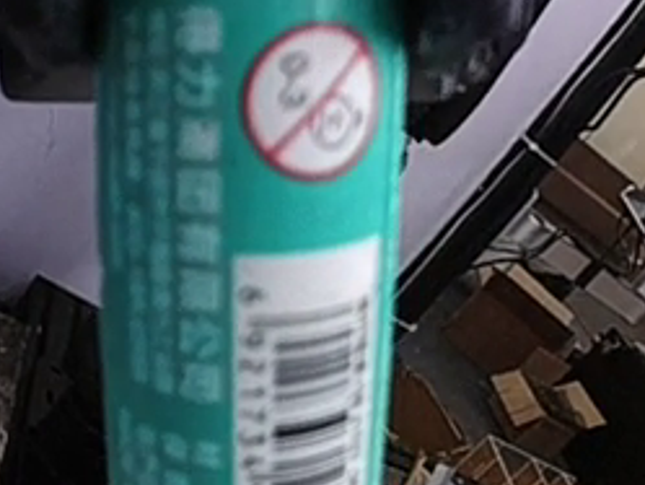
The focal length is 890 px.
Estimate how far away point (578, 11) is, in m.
0.728
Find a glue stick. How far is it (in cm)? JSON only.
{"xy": [252, 63], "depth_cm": 5.5}
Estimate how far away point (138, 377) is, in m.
0.062
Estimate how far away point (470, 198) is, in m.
0.788
